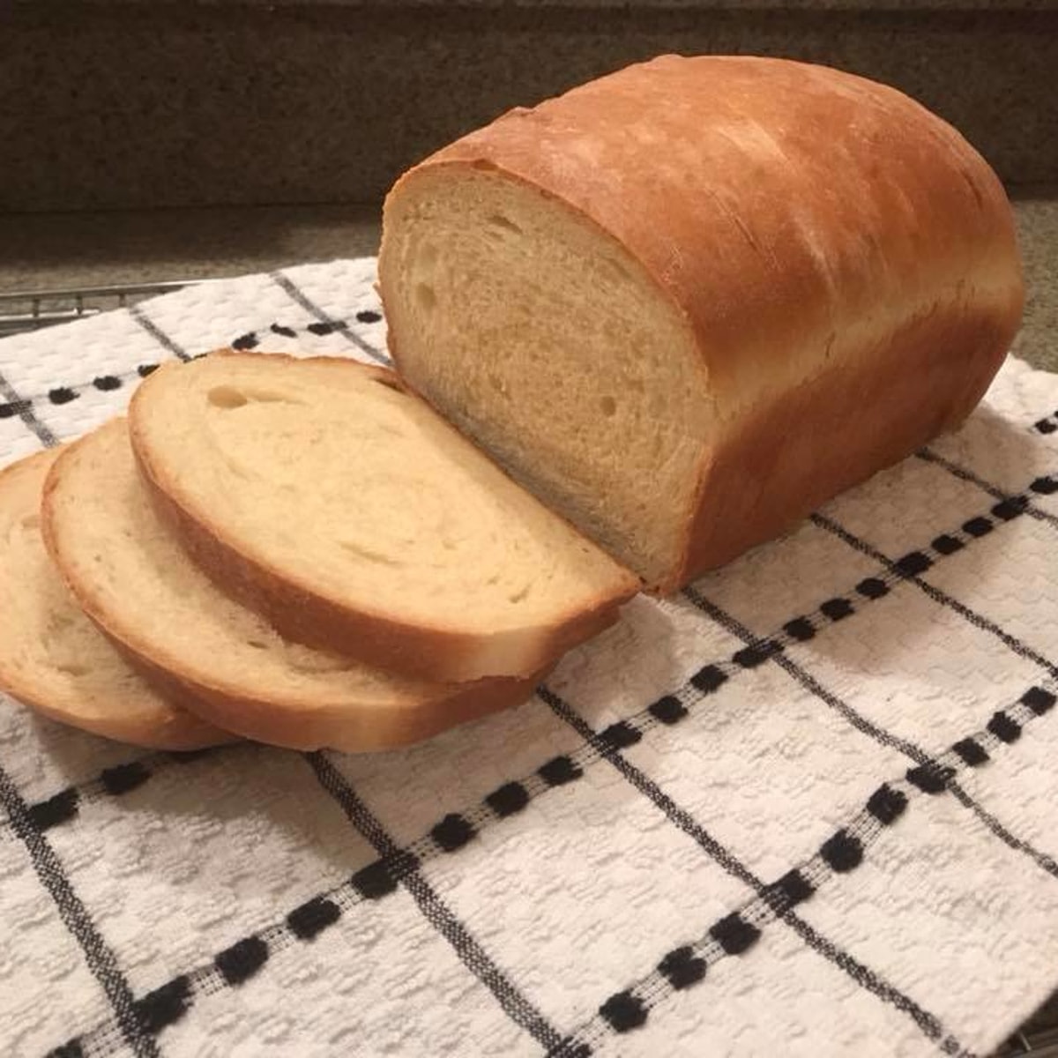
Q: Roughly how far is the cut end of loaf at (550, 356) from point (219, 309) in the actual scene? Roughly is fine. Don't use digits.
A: sixteen centimetres
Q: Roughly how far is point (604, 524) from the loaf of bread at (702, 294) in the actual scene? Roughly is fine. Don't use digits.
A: eight centimetres
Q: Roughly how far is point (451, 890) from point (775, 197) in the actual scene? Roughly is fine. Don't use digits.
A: twenty centimetres
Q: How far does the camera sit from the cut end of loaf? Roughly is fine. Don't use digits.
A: fifty-three centimetres
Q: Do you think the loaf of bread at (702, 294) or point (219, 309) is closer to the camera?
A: the loaf of bread at (702, 294)
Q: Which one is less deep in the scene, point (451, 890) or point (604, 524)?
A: point (451, 890)
